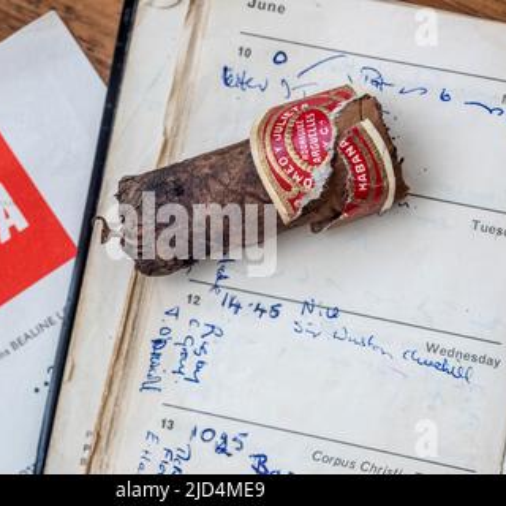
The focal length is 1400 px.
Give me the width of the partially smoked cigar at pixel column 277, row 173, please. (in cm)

2.2 centimetres

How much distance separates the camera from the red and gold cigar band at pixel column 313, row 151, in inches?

11.1 inches

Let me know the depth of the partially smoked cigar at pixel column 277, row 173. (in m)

0.283 metres

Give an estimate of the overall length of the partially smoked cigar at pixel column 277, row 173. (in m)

0.061 metres

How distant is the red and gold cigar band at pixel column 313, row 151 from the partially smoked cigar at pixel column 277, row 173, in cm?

0.9 centimetres

